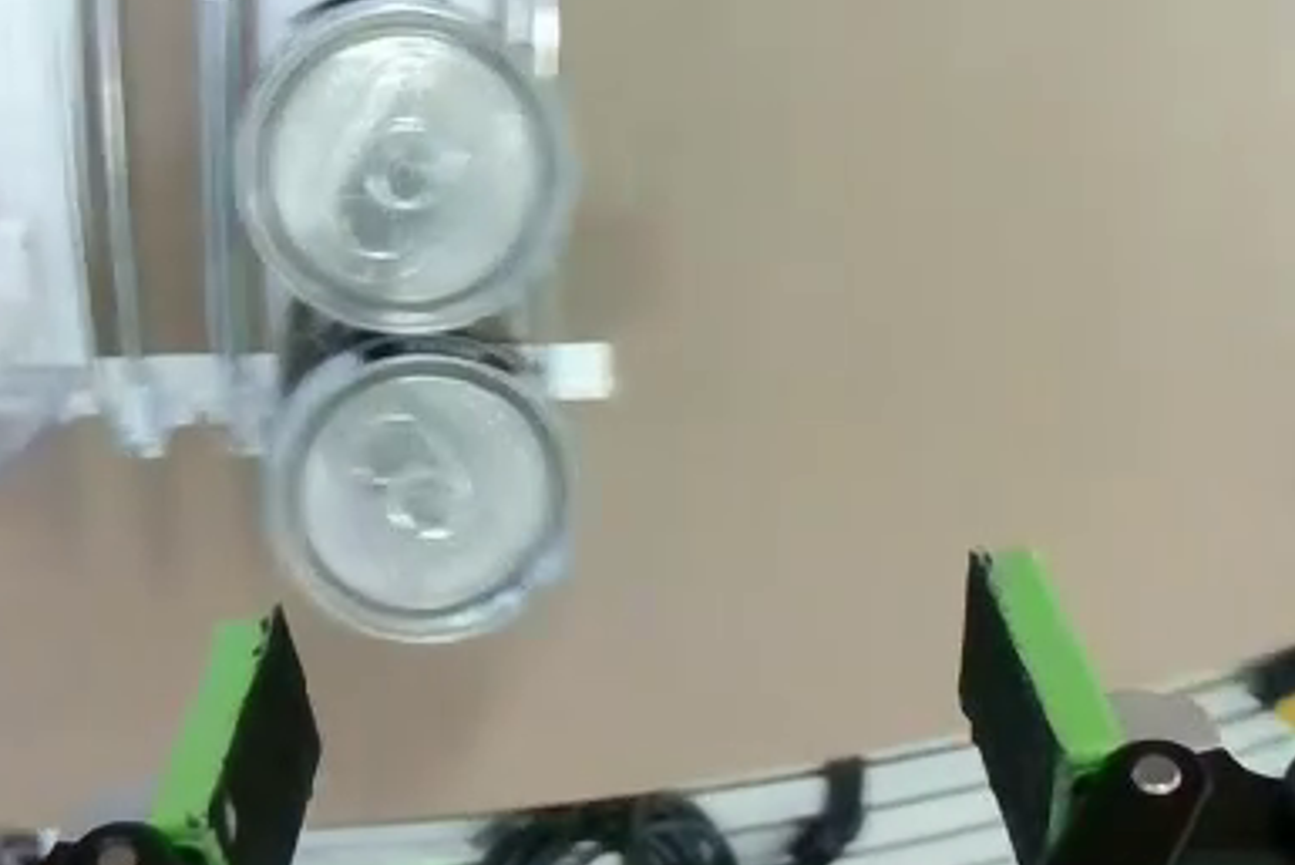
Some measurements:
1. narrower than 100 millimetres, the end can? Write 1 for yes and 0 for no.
1
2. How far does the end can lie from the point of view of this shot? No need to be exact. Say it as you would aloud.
two hundred seven millimetres
